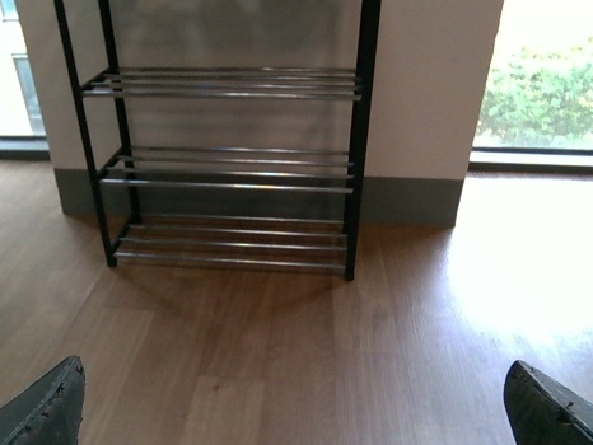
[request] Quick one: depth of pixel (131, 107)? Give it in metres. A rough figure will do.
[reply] 1.17m or so.
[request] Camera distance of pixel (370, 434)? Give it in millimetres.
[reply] It's about 694mm away.
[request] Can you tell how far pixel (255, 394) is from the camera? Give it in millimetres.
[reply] It's 743mm away.
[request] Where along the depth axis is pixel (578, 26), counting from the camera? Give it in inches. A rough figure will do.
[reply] Its depth is about 55in.
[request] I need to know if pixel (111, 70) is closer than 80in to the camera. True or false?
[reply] True.
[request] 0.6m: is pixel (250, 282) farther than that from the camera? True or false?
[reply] True.
